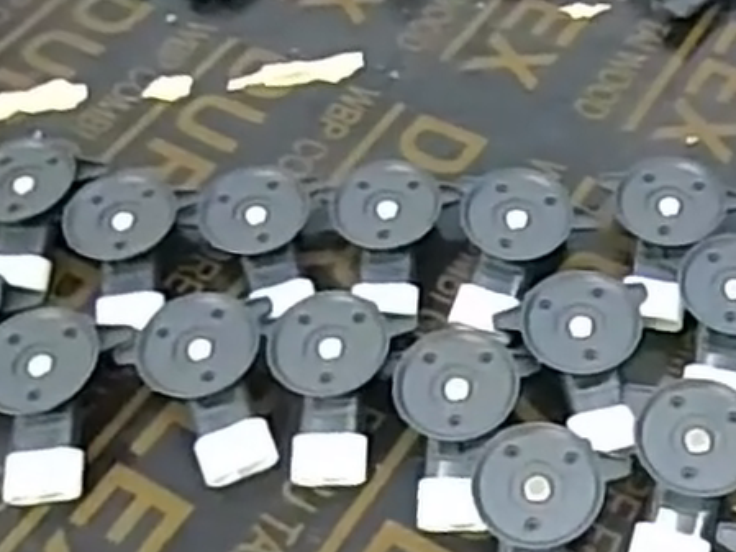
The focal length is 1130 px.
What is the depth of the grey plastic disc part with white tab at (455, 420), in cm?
39.8
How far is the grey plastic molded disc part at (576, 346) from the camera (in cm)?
41.2
